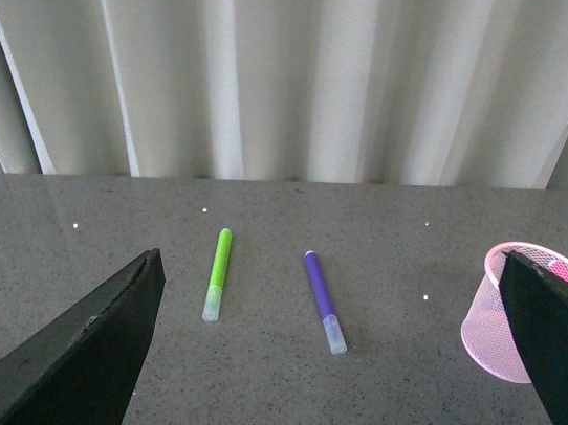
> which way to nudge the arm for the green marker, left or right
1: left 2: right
1
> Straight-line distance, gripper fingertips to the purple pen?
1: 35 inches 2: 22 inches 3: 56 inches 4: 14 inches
4
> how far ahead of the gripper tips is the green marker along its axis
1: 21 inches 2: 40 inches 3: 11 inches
3
